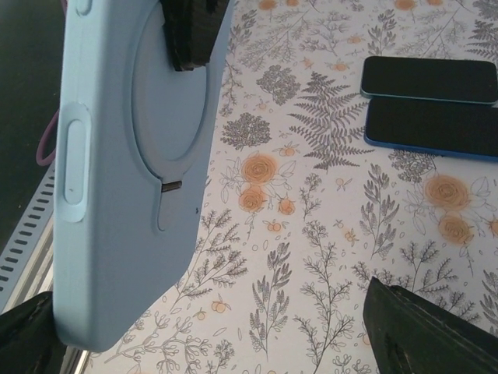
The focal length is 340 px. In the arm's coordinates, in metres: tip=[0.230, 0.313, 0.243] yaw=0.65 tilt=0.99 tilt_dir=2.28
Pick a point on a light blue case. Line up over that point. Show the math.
Light blue case: at (138, 107)
Spot straight below the gripper: (253, 364)
Error right in the image ~ -0.016 m
Error up in the image ~ 0.039 m
Image right, in the arm's axes = (cos(yaw), sin(yaw)) = (cos(0.65), sin(0.65)) = (0.796, 0.605)
Image up, in the arm's axes = (-sin(yaw), cos(yaw)) = (-0.605, 0.796)
Move = error right * image right + error up * image up = -0.016 * (0.796, 0.605) + 0.039 * (-0.605, 0.796) = (-0.036, 0.021) m
New position = tip + move = (0.230, 0.313) + (-0.036, 0.021) = (0.194, 0.334) m
Distance to move = sqrt((-0.036)**2 + 0.021**2) = 0.042 m
Already lined up (within 0.02 m)? 0.042 >= 0.02, so no
